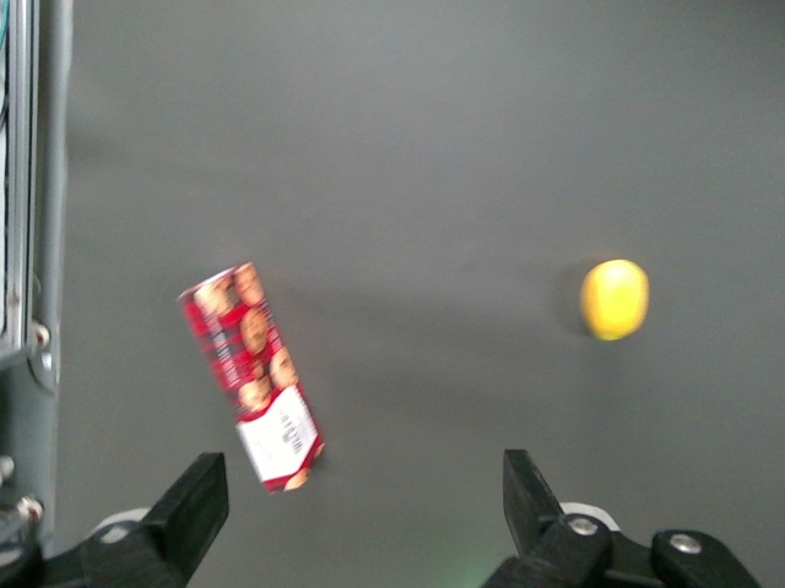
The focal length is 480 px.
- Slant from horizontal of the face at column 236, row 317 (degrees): 75°
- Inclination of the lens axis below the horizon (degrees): 75°
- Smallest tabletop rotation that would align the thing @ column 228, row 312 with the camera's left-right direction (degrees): 72°
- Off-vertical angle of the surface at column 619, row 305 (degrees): 63°
